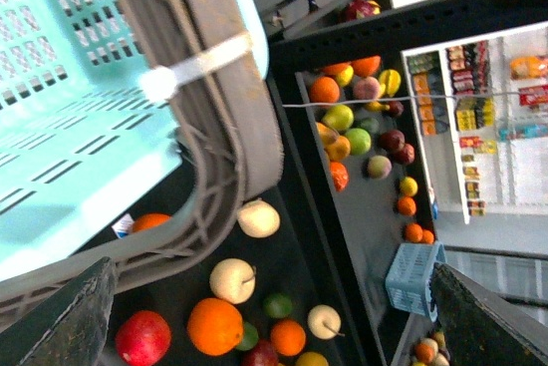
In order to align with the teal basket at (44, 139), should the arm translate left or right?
left

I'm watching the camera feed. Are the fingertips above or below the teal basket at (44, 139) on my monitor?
below

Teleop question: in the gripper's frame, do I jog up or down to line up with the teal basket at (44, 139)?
down

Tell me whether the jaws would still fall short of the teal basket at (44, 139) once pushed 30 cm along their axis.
no

